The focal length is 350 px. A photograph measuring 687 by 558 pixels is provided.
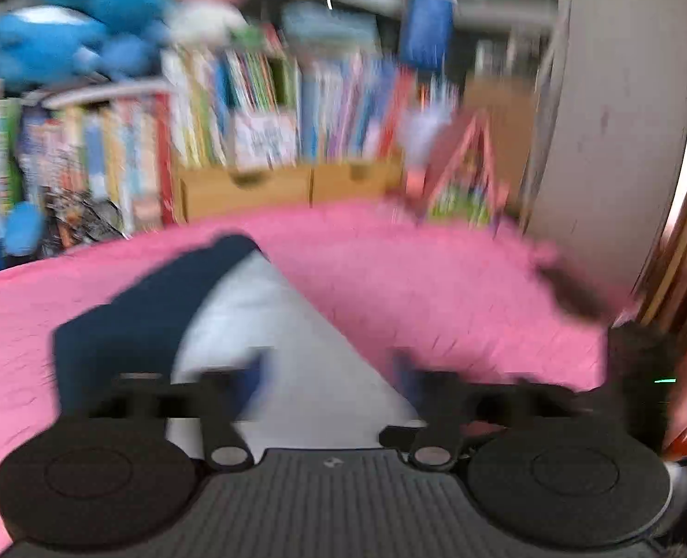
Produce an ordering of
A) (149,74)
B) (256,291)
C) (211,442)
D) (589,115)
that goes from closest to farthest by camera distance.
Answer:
(211,442)
(256,291)
(149,74)
(589,115)

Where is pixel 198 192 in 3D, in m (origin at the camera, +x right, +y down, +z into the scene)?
(-0.230, -0.137, 0.506)

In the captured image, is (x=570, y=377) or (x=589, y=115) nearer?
(x=570, y=377)

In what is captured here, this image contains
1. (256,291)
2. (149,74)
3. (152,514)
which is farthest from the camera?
(149,74)

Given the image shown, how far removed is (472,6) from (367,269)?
2.334ft

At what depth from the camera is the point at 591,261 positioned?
1.942 ft

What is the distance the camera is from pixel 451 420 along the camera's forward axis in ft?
0.236

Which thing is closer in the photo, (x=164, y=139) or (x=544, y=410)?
(x=544, y=410)

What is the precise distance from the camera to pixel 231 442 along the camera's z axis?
0.209ft

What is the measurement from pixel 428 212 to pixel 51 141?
2.142ft

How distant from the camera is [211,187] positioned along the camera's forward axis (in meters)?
0.516

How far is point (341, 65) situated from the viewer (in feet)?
1.897

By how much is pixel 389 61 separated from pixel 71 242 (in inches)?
27.80

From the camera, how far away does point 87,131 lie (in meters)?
0.382

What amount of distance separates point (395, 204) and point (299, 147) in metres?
0.217

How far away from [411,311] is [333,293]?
0.298 ft

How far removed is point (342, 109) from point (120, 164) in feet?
1.394

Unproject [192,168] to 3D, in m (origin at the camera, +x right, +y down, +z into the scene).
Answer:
(-0.235, -0.172, 0.487)

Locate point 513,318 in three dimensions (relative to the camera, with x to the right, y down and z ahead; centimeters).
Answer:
(20.9, 4.9, 38.8)

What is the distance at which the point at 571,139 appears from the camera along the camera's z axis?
1.837 ft

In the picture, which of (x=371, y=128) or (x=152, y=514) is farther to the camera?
(x=371, y=128)

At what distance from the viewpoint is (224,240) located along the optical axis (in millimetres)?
342

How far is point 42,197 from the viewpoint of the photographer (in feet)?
1.168
